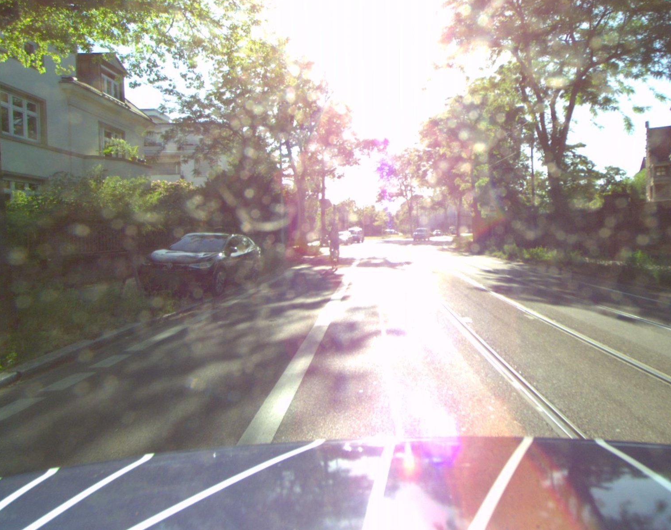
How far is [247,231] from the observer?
2849cm

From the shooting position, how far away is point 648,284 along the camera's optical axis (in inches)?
371

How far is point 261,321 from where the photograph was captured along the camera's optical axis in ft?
27.1

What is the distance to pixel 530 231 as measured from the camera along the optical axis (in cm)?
2514

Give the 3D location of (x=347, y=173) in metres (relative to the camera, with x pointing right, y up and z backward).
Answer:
(1.57, 9.51, -41.49)

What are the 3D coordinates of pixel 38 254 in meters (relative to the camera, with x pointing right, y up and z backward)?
(-7.10, 0.32, -11.08)

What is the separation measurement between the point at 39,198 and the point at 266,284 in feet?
20.9

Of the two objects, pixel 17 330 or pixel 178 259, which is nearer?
pixel 17 330

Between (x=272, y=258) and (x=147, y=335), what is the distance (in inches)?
412

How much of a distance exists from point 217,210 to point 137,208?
8886 mm

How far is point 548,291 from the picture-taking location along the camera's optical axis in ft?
32.8

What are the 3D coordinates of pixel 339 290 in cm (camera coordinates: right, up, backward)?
(20, -70, -1169)

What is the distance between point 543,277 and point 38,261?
46.8ft

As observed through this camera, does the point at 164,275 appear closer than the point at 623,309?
No

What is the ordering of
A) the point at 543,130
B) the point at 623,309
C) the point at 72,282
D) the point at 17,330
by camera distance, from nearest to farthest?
the point at 17,330, the point at 623,309, the point at 72,282, the point at 543,130

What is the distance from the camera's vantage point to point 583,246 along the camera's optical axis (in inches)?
728

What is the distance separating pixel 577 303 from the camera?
28.0 feet

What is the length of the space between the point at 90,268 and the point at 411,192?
6299cm

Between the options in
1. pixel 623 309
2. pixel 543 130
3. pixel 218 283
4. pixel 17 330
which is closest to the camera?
pixel 17 330

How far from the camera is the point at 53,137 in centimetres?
1840

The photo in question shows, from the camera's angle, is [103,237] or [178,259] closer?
[178,259]

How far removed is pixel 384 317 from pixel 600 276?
314 inches

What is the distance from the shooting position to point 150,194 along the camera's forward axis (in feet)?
75.1
